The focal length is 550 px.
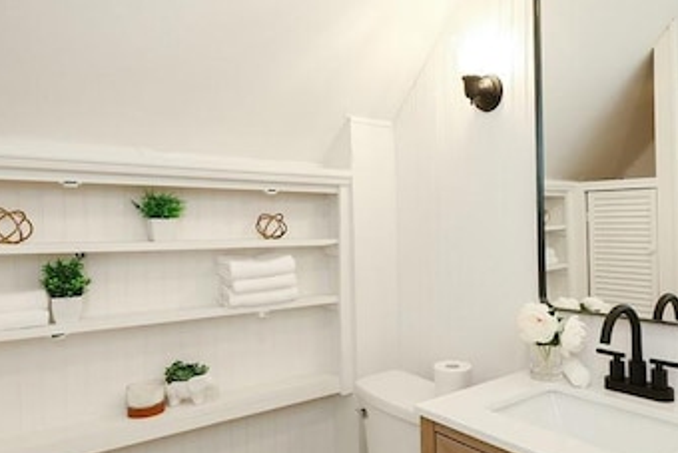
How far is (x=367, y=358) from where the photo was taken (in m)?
2.18

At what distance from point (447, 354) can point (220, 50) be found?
1261 millimetres

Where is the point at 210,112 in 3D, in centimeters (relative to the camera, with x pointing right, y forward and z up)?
(-41, 193, 38)

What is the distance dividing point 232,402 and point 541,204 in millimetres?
1239

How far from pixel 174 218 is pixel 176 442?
768 millimetres

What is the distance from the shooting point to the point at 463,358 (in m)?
1.87

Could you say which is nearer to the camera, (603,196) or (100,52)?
(603,196)

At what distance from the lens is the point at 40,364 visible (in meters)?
1.86

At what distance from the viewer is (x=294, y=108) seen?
2040 millimetres

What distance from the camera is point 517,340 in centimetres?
167

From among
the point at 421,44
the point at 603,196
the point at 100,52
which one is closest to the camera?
the point at 603,196

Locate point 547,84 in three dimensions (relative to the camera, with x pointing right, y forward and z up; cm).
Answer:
(63, 156, 43)

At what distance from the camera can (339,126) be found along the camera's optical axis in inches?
86.2

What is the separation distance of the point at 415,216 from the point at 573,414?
981 mm

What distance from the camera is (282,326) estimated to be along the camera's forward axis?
2231mm

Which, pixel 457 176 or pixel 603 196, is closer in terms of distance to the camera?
pixel 603 196

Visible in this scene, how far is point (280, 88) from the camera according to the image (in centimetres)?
196

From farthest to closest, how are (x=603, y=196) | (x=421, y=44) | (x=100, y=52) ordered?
(x=421, y=44) → (x=100, y=52) → (x=603, y=196)

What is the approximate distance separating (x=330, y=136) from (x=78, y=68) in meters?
0.87

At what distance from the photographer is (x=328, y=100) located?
2056mm

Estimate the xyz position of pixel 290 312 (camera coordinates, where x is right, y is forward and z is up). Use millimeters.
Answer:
(-172, 2239, -337)

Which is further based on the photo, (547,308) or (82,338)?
(82,338)

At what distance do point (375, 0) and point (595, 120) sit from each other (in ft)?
2.72
